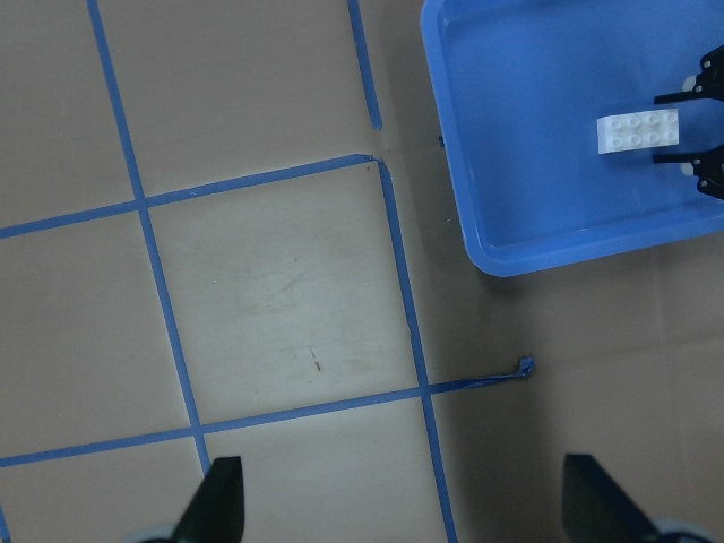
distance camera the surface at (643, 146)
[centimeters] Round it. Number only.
47
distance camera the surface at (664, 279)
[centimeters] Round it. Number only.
51
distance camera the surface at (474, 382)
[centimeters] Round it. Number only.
53
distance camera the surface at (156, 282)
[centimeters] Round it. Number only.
53
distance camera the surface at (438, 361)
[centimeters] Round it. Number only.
53
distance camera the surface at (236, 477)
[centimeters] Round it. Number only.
14
